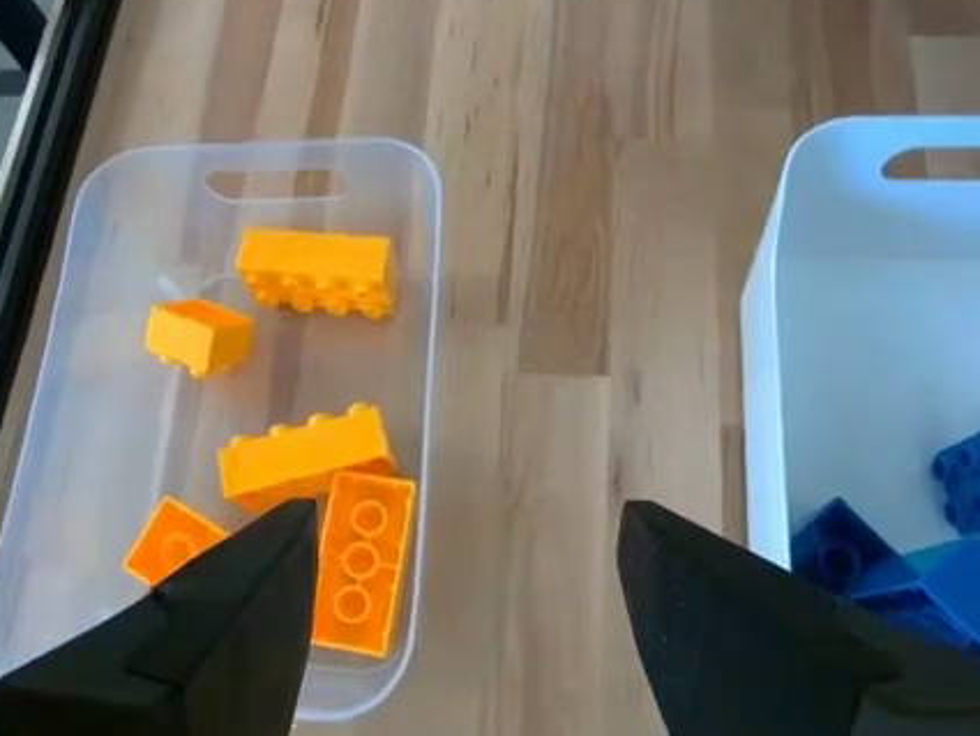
Toward the blue block at x=944, y=589: must the yellow-orange brick at x=277, y=467 shift left or right in the frame?
Answer:
right
If the gripper moves 38 mm straight forward, do its fingertips undershoot the position level with the blue block at x=944, y=589? Answer yes or no.
Answer:
yes
What vertical direction in the picture is the blue block at x=944, y=589 from the yellow-orange brick at x=277, y=467, up or down?
Answer:
down
